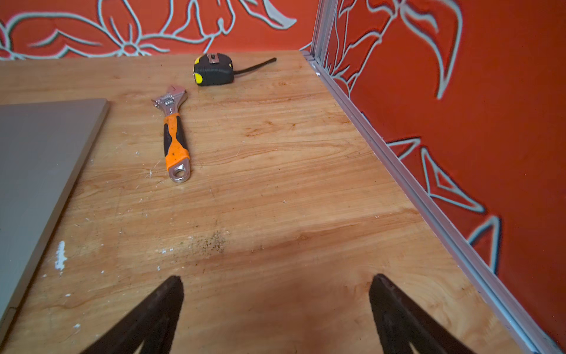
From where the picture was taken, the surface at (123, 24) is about 0.43 m away.
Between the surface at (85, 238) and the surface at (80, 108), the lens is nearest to the surface at (85, 238).
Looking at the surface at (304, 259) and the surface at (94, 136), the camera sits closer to the surface at (304, 259).
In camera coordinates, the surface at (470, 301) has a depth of 0.19 m.
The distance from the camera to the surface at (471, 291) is 0.19 m.
